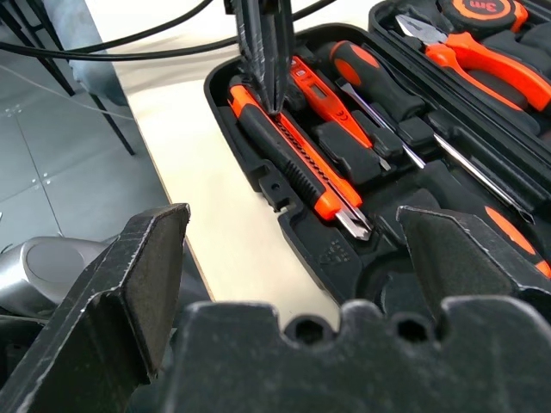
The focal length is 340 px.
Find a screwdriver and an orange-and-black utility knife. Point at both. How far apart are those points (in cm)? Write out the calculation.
Screwdriver: at (276, 135), depth ≈ 21.2 cm
Orange-and-black utility knife: at (325, 103), depth ≈ 23.7 cm
Offset in the image plane ≈ 4.4 cm
Depth offset = 23.7 - 21.2 = 2.5 cm
Total distance = √(offset in the image plane² + depth offset²) = √(4.4² + 2.5²) = 5.1 cm
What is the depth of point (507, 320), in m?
0.050
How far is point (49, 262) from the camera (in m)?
0.334
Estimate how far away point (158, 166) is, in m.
0.244
